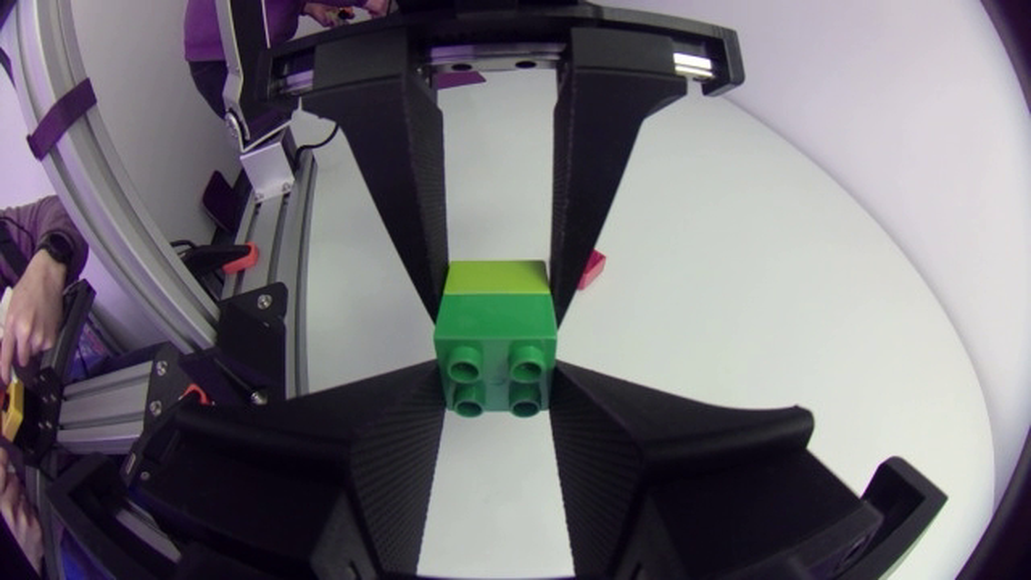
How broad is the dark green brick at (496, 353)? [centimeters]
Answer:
3.1 cm
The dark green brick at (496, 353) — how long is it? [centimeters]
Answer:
4.7 cm
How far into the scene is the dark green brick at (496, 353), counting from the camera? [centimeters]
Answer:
9.2 cm
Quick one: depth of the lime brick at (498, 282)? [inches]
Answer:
4.3 in
